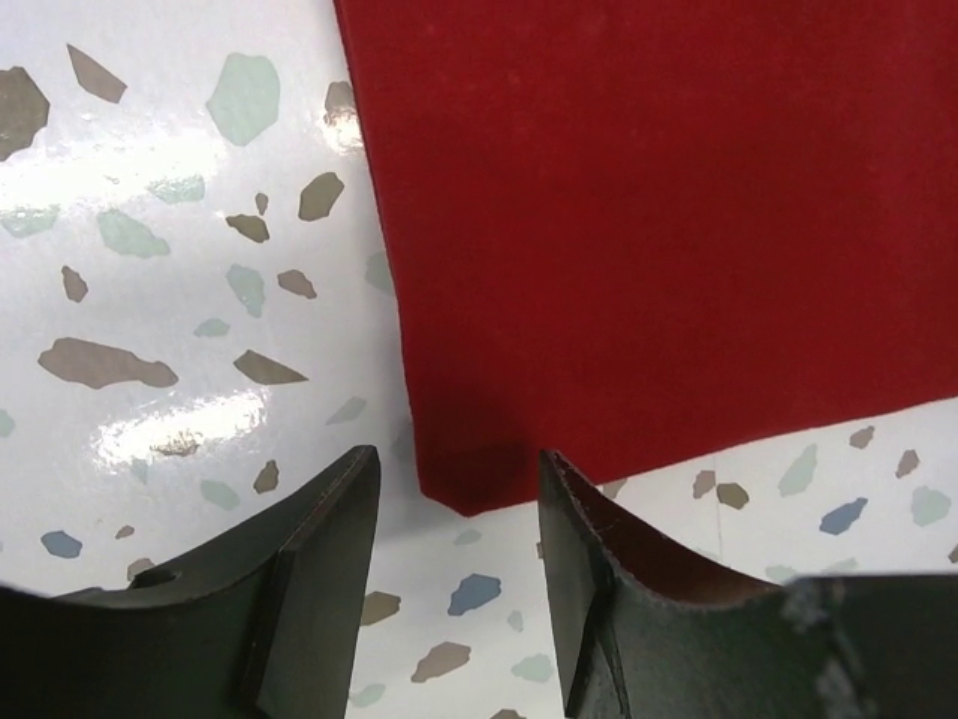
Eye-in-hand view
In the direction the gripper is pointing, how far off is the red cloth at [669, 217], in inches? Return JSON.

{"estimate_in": 2.3}

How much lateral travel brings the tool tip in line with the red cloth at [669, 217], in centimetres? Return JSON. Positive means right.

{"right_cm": 6.0}

